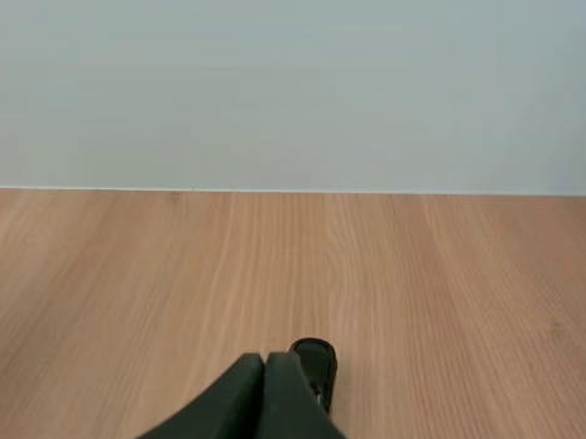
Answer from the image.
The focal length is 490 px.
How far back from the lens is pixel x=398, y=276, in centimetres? Maybe 33.8 cm.
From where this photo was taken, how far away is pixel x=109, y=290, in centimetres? I'd say 33.0 cm.
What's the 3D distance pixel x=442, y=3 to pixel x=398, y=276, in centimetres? It comes to 19.6 cm.
